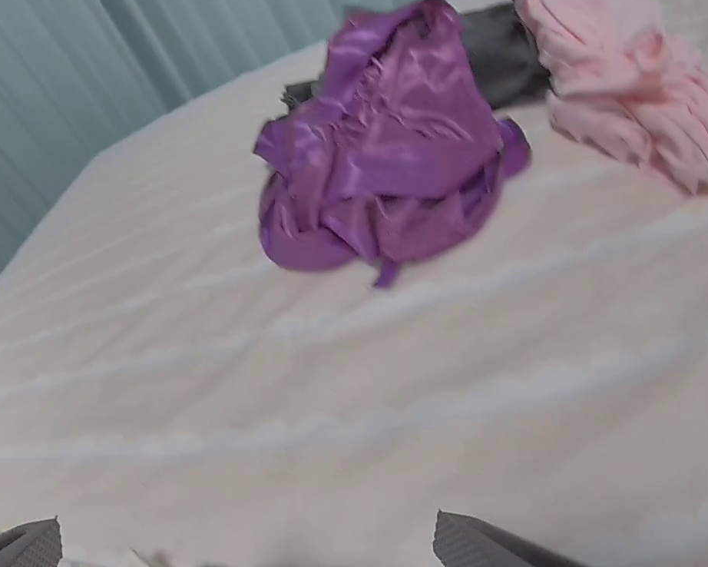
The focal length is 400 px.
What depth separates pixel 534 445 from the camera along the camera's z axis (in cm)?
16.0

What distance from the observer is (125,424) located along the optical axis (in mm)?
227

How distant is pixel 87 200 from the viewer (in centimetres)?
71.3

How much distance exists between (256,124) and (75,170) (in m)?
1.343

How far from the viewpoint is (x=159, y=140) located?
2.735 feet

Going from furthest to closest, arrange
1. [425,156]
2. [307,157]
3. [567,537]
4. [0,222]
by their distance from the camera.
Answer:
[0,222], [307,157], [425,156], [567,537]

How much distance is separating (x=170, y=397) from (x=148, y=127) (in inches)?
43.28

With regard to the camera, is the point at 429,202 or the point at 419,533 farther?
the point at 429,202

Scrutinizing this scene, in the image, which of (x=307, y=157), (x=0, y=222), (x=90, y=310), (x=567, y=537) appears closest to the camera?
(x=567, y=537)

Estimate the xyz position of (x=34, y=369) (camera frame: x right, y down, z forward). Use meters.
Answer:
(-0.321, 0.084, 0.313)

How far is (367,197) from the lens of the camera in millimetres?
250

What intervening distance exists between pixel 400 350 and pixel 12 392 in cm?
38.0

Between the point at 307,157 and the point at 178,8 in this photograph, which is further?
the point at 178,8

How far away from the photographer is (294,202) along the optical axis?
0.904 feet

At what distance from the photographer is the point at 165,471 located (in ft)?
0.635

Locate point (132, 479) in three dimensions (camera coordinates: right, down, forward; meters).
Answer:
(-0.127, 0.117, 0.193)

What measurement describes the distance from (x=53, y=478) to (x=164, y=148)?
0.717 meters

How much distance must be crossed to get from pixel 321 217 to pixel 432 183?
74 millimetres

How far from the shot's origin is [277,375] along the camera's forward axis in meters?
0.229

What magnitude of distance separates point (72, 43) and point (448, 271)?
1615 millimetres

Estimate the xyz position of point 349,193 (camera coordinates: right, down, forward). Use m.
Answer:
(-0.001, -0.056, 0.252)

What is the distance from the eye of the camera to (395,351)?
0.220m

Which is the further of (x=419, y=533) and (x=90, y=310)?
(x=90, y=310)
